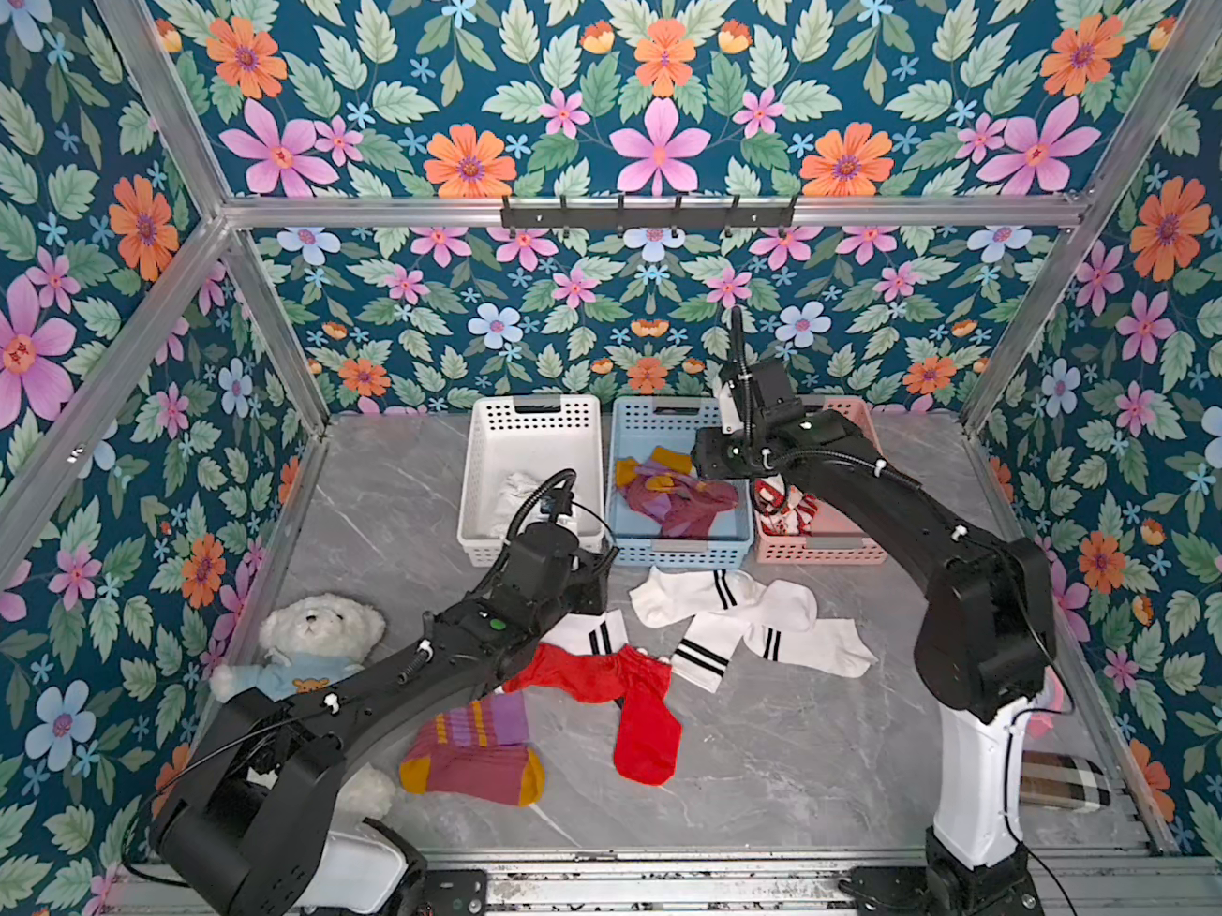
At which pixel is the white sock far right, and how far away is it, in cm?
(788, 630), 96.6 cm
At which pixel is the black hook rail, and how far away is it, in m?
(619, 219), 0.935 m
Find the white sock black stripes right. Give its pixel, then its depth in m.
(668, 597), 0.998 m
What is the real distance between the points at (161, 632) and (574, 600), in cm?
54.1
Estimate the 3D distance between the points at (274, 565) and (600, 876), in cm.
68.3
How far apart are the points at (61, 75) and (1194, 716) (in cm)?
143.3
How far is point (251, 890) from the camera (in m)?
0.42
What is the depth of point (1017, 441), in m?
1.15
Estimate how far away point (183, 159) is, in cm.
87.5
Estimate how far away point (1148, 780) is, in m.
0.88
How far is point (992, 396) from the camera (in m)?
1.20
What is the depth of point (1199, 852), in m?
0.80
